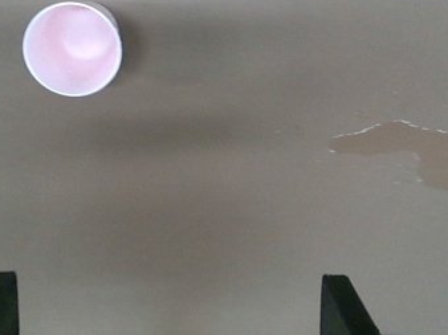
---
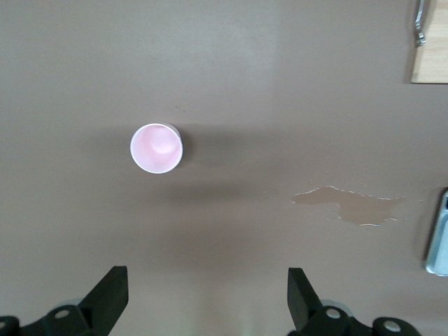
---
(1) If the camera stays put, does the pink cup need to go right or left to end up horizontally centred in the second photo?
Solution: right
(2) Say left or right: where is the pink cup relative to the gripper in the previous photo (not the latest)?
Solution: left
